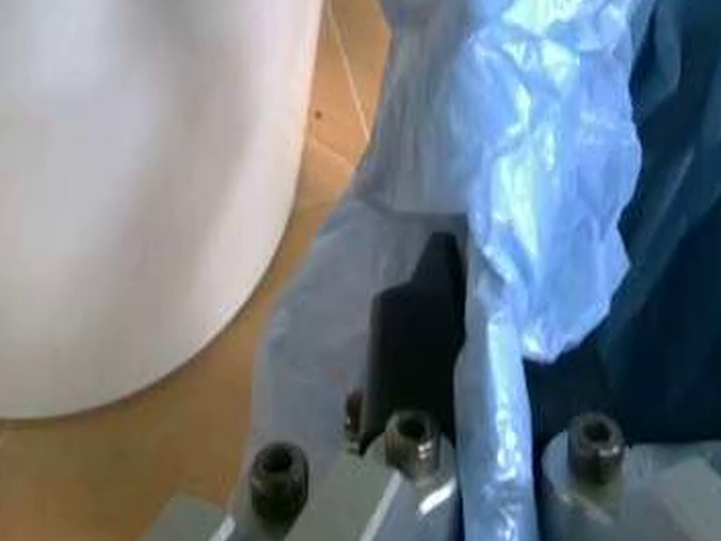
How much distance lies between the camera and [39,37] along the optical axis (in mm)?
211

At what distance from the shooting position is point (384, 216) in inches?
5.26

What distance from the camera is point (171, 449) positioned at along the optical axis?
0.435 meters

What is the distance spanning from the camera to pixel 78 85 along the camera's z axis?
231 mm

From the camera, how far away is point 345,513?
0.078 meters

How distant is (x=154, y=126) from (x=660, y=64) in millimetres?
186

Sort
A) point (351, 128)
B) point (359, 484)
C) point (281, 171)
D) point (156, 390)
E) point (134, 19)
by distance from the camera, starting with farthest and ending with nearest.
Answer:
point (351, 128) → point (156, 390) → point (281, 171) → point (134, 19) → point (359, 484)

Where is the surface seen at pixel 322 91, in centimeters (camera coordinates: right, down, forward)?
(-2.9, -10.8, 54.0)

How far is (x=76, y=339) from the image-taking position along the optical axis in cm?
35.7

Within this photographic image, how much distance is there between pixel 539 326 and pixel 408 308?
0.073 feet

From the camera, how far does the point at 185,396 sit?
44.7 centimetres

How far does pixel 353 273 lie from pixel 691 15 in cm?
10.0

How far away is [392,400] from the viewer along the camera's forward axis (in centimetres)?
10.3

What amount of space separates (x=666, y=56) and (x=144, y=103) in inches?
7.16

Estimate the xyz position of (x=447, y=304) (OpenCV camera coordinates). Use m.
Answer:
(0.015, 0.004, 0.113)

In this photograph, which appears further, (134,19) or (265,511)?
(134,19)

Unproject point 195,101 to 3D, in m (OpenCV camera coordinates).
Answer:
(-0.065, -0.051, 0.272)

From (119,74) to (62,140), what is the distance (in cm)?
3.0

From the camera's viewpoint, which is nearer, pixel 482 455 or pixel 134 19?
pixel 482 455

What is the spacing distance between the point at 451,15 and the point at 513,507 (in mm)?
62

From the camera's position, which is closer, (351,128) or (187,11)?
(187,11)

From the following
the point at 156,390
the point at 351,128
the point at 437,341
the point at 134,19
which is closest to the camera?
the point at 437,341

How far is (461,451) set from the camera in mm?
96
